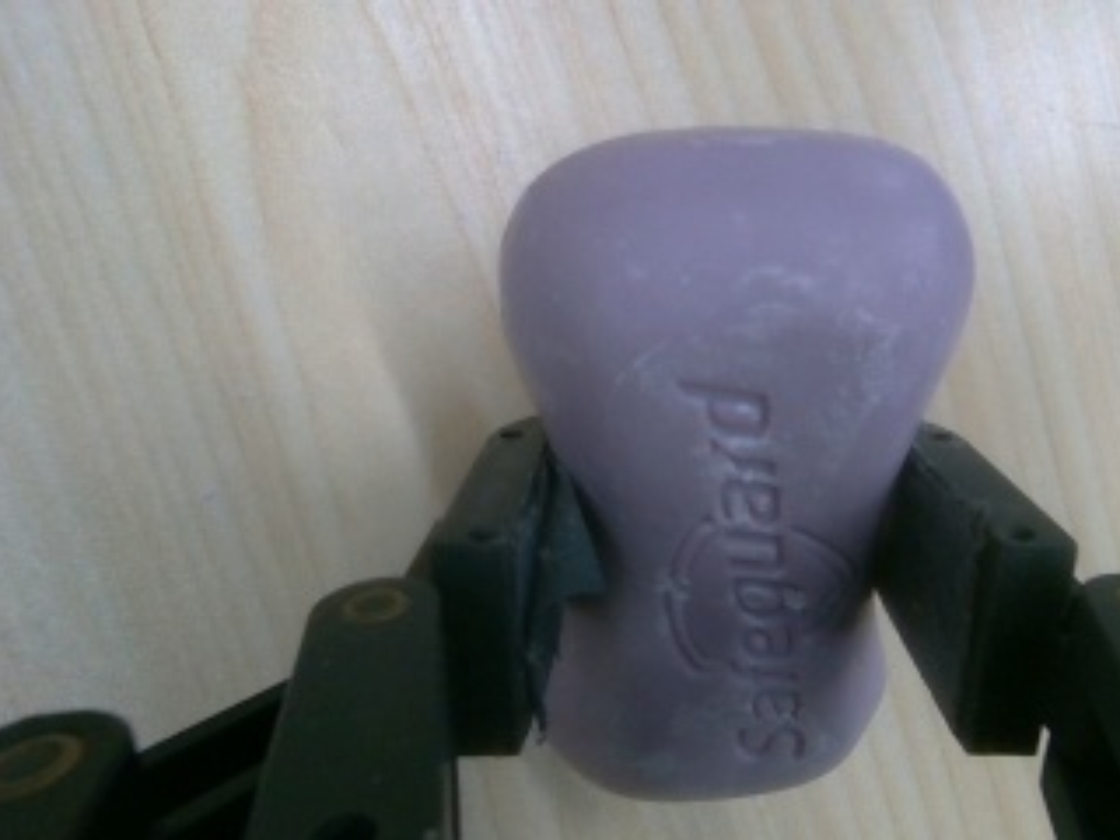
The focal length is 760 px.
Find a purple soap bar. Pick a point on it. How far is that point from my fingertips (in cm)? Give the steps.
Where the fingertips would meet: at (709, 463), depth ≈ 11.2 cm
Purple soap bar: at (736, 264), depth ≈ 7.2 cm
Forward = object depth − fingertip depth = 7.2 − 11.2 = -4.0 cm
Right of the fingertips ≈ -0.1 cm
Down from the fingertips ≈ -2.1 cm
Distance = √(forward² + right² + down²) = √((-4.0)² + (-0.1)² + (-2.1)²) = 4.5 cm
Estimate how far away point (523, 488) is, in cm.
7.9
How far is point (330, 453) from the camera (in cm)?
11.6
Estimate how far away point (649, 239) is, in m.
0.073
